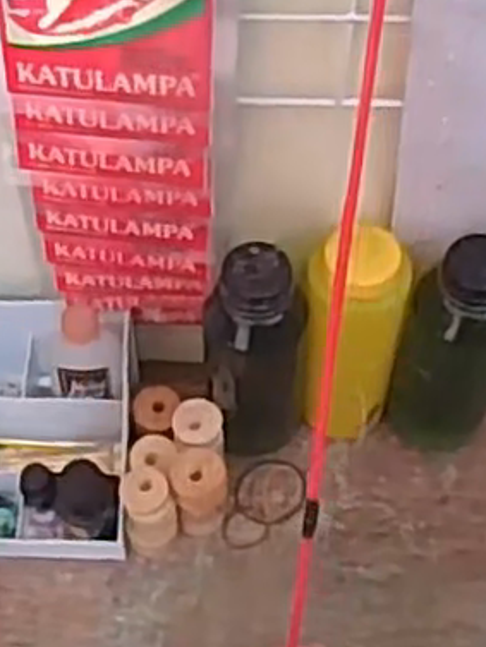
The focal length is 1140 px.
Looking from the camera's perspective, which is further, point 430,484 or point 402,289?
point 430,484

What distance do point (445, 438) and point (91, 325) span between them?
26.4cm

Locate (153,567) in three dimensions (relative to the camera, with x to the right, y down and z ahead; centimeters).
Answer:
(-5.9, 16.0, 74.8)

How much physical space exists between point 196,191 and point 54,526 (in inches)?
10.44

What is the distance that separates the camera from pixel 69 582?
0.742 meters

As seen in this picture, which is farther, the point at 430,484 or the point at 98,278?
the point at 430,484

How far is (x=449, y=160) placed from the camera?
613 mm

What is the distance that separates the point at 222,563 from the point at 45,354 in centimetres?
18.3

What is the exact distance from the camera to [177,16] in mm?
500

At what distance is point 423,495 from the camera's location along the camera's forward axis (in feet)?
2.543

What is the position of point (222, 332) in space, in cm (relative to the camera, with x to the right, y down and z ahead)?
(-1.3, 0.5, 68.1)

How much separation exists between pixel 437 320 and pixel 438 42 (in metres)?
0.203

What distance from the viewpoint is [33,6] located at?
0.503 m

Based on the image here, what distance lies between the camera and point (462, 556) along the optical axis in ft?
2.450

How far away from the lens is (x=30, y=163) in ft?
1.946

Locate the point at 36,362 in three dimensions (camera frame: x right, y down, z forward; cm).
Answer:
(-14.1, 2.7, 77.0)

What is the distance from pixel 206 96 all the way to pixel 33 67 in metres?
0.083

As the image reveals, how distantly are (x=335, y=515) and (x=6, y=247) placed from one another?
0.915ft

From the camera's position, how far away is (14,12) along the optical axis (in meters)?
0.508

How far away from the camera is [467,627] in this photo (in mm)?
726
